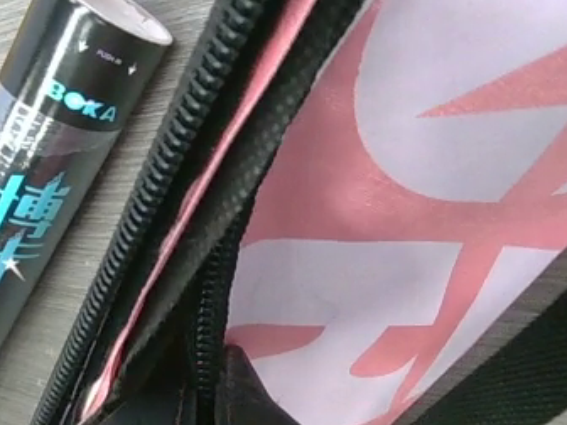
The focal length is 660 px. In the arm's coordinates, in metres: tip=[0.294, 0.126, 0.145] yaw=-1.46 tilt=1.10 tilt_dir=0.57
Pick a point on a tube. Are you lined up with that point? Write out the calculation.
Tube: at (86, 51)
Spot straight below the gripper: (396, 345)
Offset right in the image: about -0.133 m
Offset up in the image: about 0.126 m
Image right, in the arm's axes = (cos(yaw), sin(yaw)) = (cos(-1.46), sin(-1.46)) = (0.111, -0.994)
Image up, in the arm's axes = (-sin(yaw), cos(yaw)) = (0.994, 0.111)
Move = offset right * image right + offset up * image up = -0.133 * (0.111, -0.994) + 0.126 * (0.994, 0.111) = (0.110, 0.146) m
Target = tip + move = (0.294, 0.126) + (0.110, 0.146) = (0.404, 0.272) m
Length of the move = sqrt(0.110^2 + 0.146^2) = 0.183 m
Lined up (within 0.02 m)? 0.183 >= 0.02, so no
